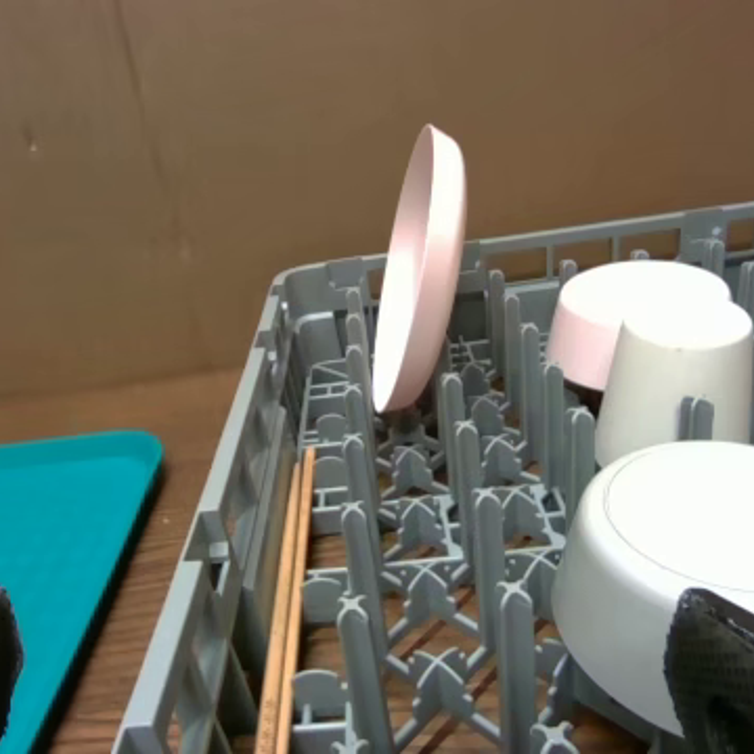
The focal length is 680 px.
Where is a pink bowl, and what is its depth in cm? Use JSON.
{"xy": [426, 269], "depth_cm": 35.3}
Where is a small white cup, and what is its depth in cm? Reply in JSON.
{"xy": [683, 346], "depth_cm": 30.5}
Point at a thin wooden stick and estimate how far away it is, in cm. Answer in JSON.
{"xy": [306, 503], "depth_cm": 39.3}
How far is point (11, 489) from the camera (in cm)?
50.3
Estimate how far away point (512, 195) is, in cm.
57.3
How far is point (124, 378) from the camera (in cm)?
65.8
